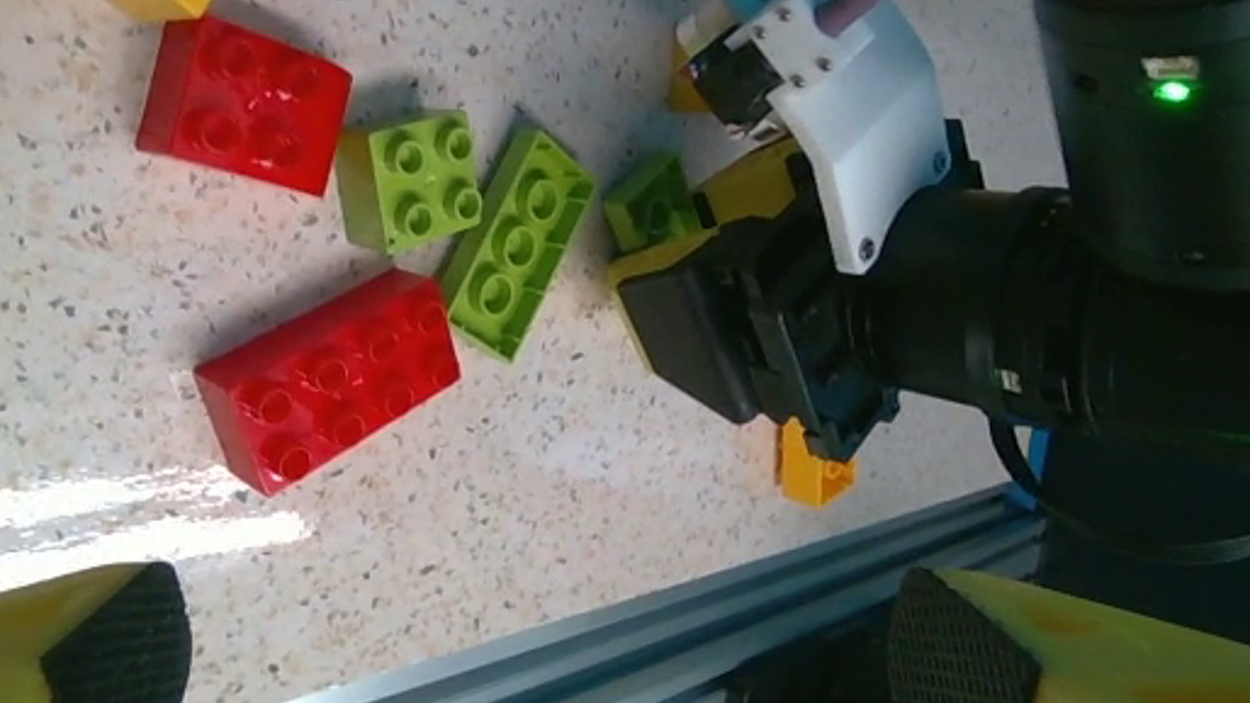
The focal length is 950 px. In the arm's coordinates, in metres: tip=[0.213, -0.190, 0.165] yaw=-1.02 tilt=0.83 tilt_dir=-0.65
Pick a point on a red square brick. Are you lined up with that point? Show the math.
Red square brick: pixel (244, 100)
Spot straight below the gripper: (25, 324)
Gap right in the picture: about 0.044 m
Gap up in the picture: about 0.047 m
Picture right, in the arm's axes = (cos(yaw), sin(yaw)) = (cos(-1.02), sin(-1.02)) = (0.523, -0.852)
Picture up, in the arm's axes = (-sin(yaw), cos(yaw)) = (0.852, 0.523)
Move = gap right * picture right + gap up * picture up = 0.044 * (0.523, -0.852) + 0.047 * (0.852, 0.523) = (0.063, -0.013) m
New position = tip + move = (0.213, -0.190) + (0.063, -0.013) = (0.276, -0.203) m
Distance to move = sqrt(0.063^2 + (-0.013)^2) = 0.064 m
Lined up (within 0.02 m)? 0.064 >= 0.02, so no
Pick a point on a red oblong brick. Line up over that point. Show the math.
Red oblong brick: pixel (327, 375)
Spot straight below the gripper: (25, 324)
Gap right in the picture: about 0.061 m
Gap up in the picture: about -0.020 m
Picture right, in the arm's axes = (cos(yaw), sin(yaw)) = (cos(-1.02), sin(-1.02)) = (0.523, -0.852)
Picture up, in the arm's axes = (-sin(yaw), cos(yaw)) = (0.852, 0.523)
Move = gap right * picture right + gap up * picture up = 0.061 * (0.523, -0.852) + (-0.020) * (0.852, 0.523) = (0.015, -0.062) m
New position = tip + move = (0.213, -0.190) + (0.015, -0.062) = (0.228, -0.252) m
Distance to move = sqrt(0.015^2 + (-0.062)^2) = 0.064 m
Already lined up (within 0.02 m)? 0.064 >= 0.02, so no
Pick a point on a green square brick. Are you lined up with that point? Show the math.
Green square brick: pixel (417, 183)
Spot straight below the gripper: (25, 324)
Gap right in the picture: about 0.090 m
Gap up in the picture: about 0.024 m
Picture right, in the arm's axes = (cos(yaw), sin(yaw)) = (cos(-1.02), sin(-1.02)) = (0.523, -0.852)
Picture up, in the arm's axes = (-sin(yaw), cos(yaw)) = (0.852, 0.523)
Move = gap right * picture right + gap up * picture up = 0.090 * (0.523, -0.852) + 0.024 * (0.852, 0.523) = (0.068, -0.064) m
New position = tip + move = (0.213, -0.190) + (0.068, -0.064) = (0.281, -0.254) m
Distance to move = sqrt(0.068^2 + (-0.064)^2) = 0.093 m
Lined up (within 0.02 m)? 0.093 >= 0.02, so no
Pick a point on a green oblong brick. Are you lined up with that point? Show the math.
Green oblong brick: pixel (526, 237)
Spot straight below the gripper: (25, 324)
Gap right in the picture: about 0.137 m
Gap up in the picture: about 0.004 m
Picture right, in the arm's axes = (cos(yaw), sin(yaw)) = (cos(-1.02), sin(-1.02)) = (0.523, -0.852)
Picture up, in the arm's axes = (-sin(yaw), cos(yaw)) = (0.852, 0.523)
Move = gap right * picture right + gap up * picture up = 0.137 * (0.523, -0.852) + 0.004 * (0.852, 0.523) = (0.075, -0.115) m
New position = tip + move = (0.213, -0.190) + (0.075, -0.115) = (0.288, -0.305) m
Distance to move = sqrt(0.075^2 + (-0.115)^2) = 0.137 m
Lined up (within 0.02 m)? 0.137 >= 0.02, so no
